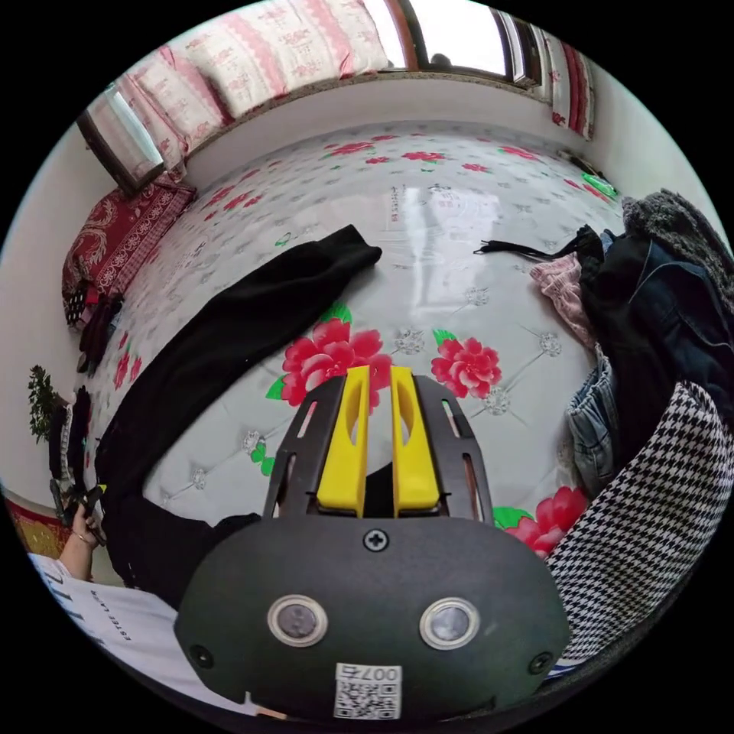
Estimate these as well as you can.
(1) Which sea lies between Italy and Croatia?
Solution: The Adriatic Sea lies between Italy and Croatia.
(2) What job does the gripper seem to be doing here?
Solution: Probably sorting or folding clothes
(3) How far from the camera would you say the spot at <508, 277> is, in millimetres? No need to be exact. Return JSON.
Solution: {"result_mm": 289}
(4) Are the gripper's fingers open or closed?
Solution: Nearly closed, with a narrow gap
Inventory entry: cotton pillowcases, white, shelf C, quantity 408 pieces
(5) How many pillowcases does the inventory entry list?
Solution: 408 pieces
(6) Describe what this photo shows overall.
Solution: A wide fisheye view looks over a pale, bed-like surface printed with red flowers, in a room with windows and patterned curtains. A black garment lies spread out on the left, and a pile of clothes sits on the right. A dark gripper with yellow fingers is in the foreground.
